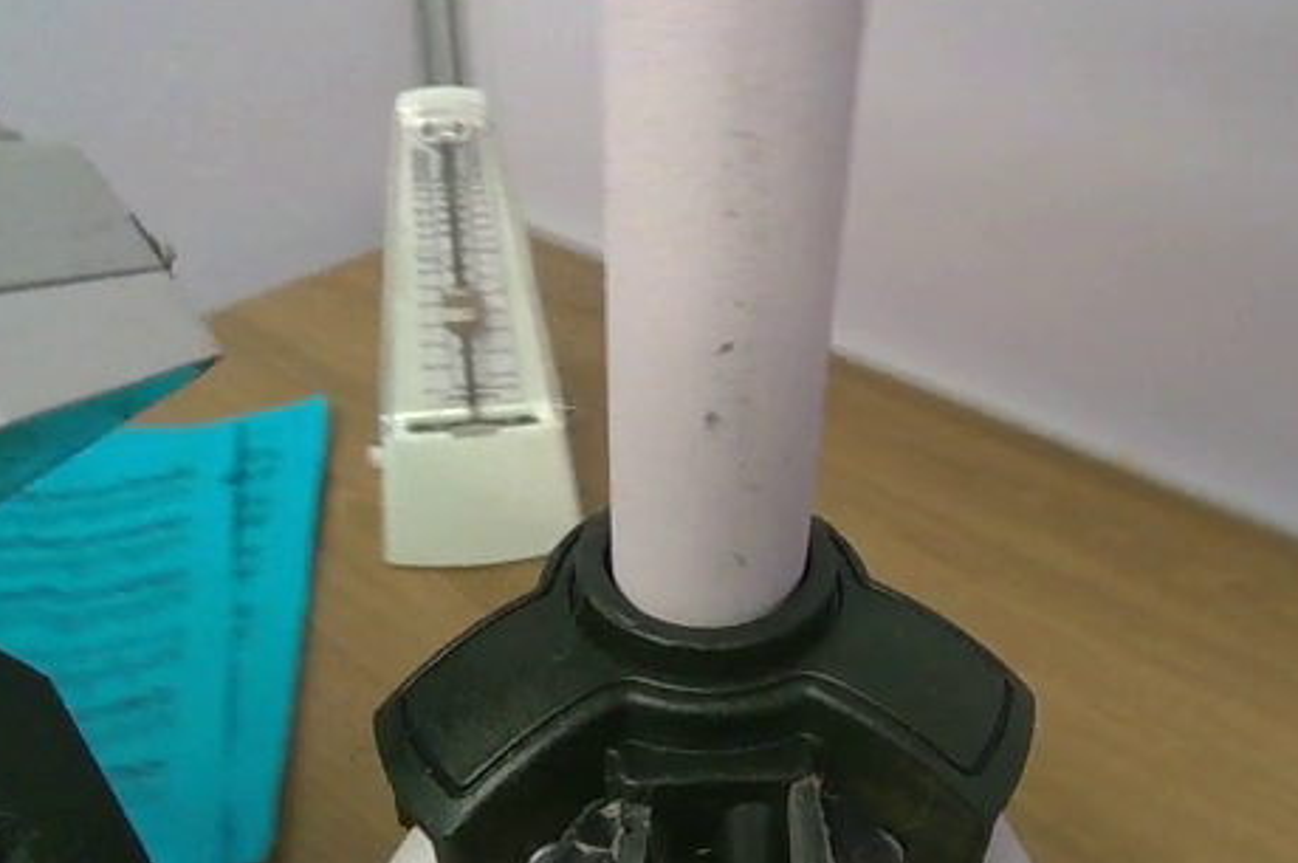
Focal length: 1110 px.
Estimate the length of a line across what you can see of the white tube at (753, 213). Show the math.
True span ≈ 1.7 cm
Endpoints: (605, 212), (842, 215)
Span in the image = √((842 - 605)² + (215 - 212)²) = 237 px
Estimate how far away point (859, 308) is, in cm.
69.6
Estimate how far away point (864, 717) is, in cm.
9.7
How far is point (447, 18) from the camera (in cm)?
80.2
